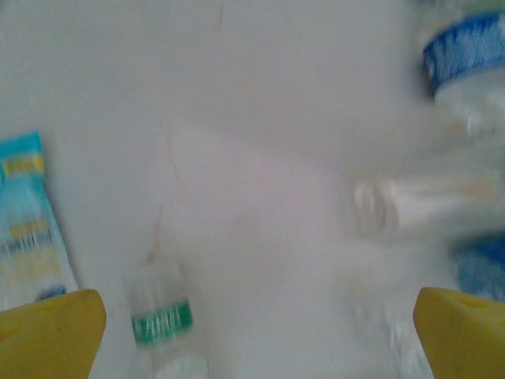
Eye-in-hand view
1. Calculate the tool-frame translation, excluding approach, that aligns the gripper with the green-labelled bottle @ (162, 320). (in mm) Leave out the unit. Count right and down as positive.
-61, 90
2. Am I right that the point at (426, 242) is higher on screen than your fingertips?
yes
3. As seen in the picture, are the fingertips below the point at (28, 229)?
yes
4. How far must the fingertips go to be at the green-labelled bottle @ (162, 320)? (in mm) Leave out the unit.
131
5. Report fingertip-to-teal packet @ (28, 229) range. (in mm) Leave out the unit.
225
